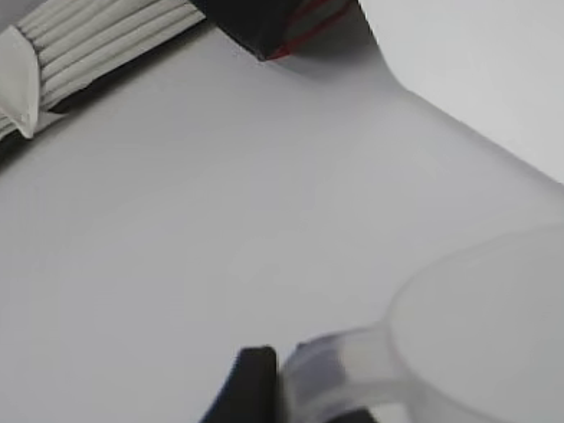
Operator: Depth reading at the point at (266,173) in centimetres? Format: JSON
Robot: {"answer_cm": 66.6}
Operator: Could you estimate how far the point at (278,289) is from the camera in centimetres? Format: JSON
Robot: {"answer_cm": 58.2}
Operator: How long would a straight line from the point at (266,173) to the point at (143,171) be in centimetres? Format: JSON
Robot: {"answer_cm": 13.3}
Operator: Is the point at (95,120) nearer than 100 centimetres to the camera or not? Format: JSON
Robot: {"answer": true}
Operator: Depth estimate for the point at (143,171), please. (Unit: centimetres) Format: JSON
Robot: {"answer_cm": 72.2}
Operator: Please tell me the depth of the point at (91,69) as seen from the camera. (Unit: centimetres) Format: JSON
Robot: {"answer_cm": 83.9}
Operator: If I'm looking through this camera, how far away is the point at (184,88) in centimetres? Format: JSON
Robot: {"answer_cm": 78.4}
